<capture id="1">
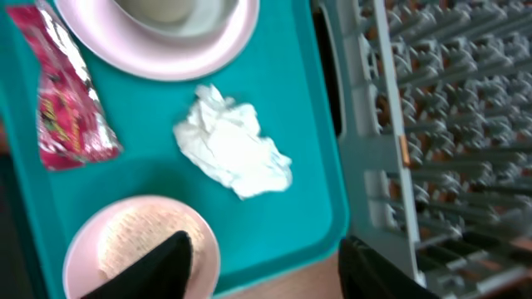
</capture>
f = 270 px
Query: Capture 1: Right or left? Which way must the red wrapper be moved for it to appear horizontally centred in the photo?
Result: right
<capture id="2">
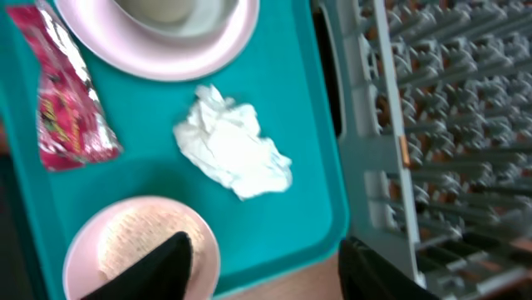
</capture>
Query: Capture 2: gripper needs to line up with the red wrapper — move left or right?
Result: left
